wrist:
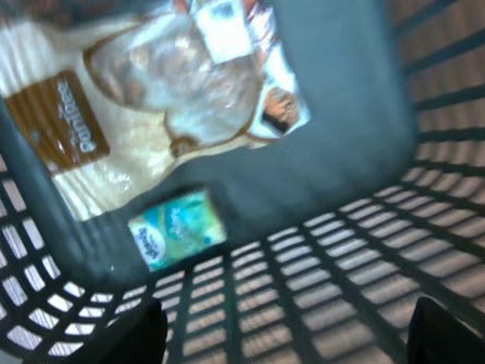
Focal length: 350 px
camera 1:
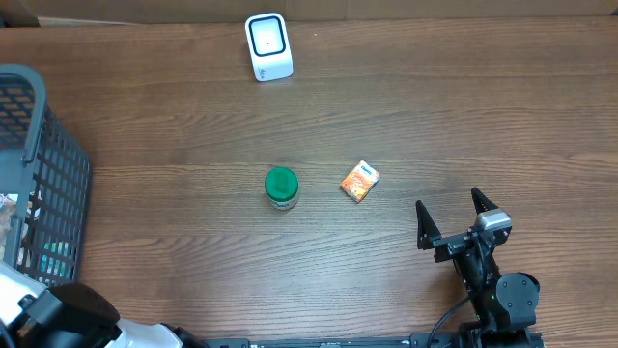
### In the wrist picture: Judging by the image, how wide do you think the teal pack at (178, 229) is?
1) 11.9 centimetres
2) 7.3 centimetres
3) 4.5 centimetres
2

